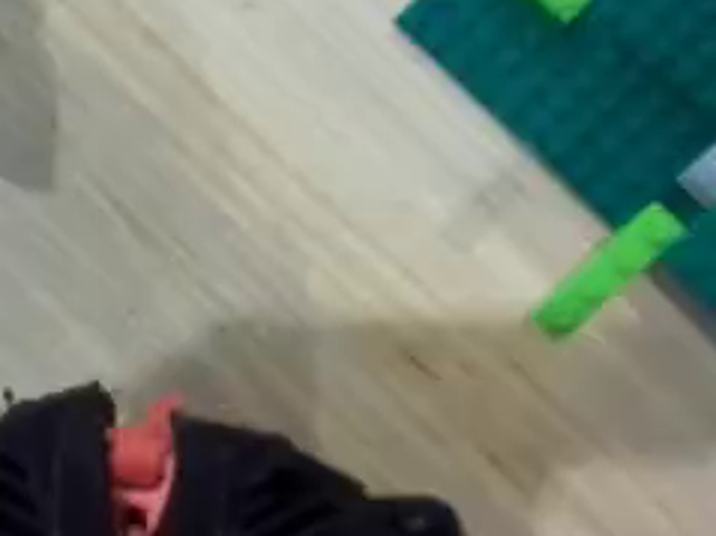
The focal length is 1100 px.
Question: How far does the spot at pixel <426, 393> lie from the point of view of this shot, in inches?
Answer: Estimated at 10.9 in.

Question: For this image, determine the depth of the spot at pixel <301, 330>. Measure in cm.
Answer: About 27.6 cm from the camera.

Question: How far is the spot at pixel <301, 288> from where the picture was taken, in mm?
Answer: Roughly 278 mm from the viewpoint.

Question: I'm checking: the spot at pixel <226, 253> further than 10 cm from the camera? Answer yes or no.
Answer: Yes

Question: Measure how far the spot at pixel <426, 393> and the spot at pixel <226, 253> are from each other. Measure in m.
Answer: Around 0.061 m, point to point.

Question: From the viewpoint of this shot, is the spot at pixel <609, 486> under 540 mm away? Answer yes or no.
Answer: Yes

